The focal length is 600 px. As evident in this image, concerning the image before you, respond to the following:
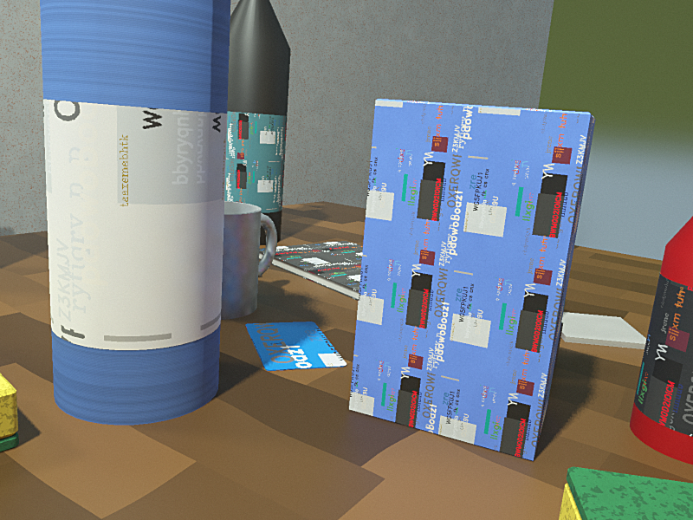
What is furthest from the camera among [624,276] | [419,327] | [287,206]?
[287,206]

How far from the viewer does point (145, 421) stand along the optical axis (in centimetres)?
30.3

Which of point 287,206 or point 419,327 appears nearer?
point 419,327

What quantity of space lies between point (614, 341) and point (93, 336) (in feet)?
1.25

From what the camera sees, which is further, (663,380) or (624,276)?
(624,276)

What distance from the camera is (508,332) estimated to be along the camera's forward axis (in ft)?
0.95

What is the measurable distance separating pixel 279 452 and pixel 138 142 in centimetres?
15.8

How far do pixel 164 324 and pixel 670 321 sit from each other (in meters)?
0.26

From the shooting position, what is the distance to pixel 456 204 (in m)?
0.29

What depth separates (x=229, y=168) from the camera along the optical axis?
706mm

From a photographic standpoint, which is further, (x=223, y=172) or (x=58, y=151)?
(x=223, y=172)

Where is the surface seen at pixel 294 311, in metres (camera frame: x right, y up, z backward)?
(-0.042, -0.042, -0.495)

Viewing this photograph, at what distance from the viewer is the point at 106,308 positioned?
0.29 m

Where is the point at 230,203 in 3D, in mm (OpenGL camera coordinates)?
(-97, 48, -507)

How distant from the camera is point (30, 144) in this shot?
2573mm

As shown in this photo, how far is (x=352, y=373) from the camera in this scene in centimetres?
32.9

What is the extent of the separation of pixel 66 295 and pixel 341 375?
0.17 meters

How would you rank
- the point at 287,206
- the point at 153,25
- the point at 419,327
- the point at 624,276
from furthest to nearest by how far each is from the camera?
the point at 287,206 > the point at 624,276 > the point at 419,327 > the point at 153,25

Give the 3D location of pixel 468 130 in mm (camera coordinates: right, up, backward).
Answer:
(57, 60, -281)

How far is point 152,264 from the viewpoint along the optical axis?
0.937 feet

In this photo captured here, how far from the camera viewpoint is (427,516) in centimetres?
24.9

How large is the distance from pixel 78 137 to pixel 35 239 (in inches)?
18.10

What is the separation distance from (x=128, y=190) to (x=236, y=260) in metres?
0.19
